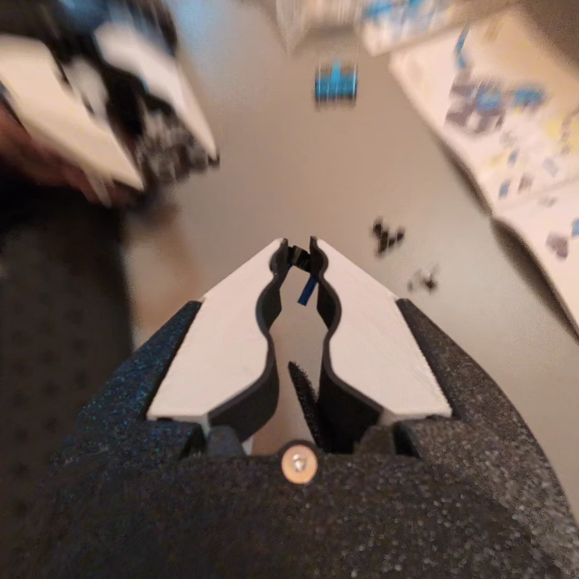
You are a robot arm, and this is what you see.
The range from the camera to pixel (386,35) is 28.6 cm.
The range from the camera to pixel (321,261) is 11.7 cm.
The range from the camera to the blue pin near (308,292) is 15.8 cm.
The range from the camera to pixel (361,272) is 10.7 cm.
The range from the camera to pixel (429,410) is 6.4 cm.
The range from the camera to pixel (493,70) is 25.2 cm.
